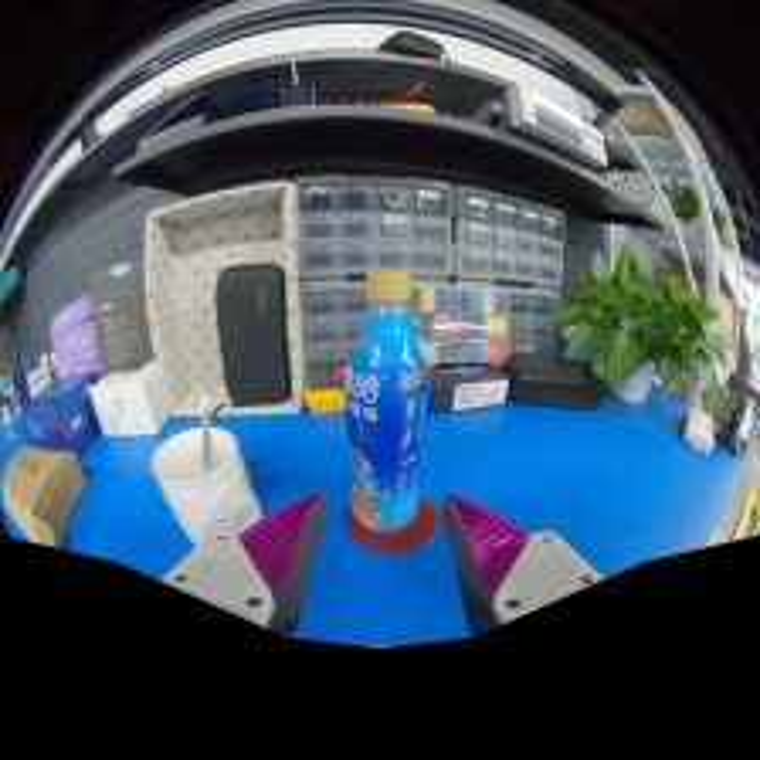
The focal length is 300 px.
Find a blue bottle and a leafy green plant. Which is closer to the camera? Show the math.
Blue bottle: pixel (385, 374), depth ≈ 18.3 cm
Leafy green plant: pixel (622, 317), depth ≈ 37.6 cm
Comparison: 18.3 < 37.6
Closer: blue bottle
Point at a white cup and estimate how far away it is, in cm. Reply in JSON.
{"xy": [222, 500], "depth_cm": 18.9}
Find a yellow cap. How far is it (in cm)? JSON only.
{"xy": [398, 286], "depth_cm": 17.6}
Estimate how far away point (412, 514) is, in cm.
25.1
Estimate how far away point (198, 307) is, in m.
0.433
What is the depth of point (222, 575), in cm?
6.7
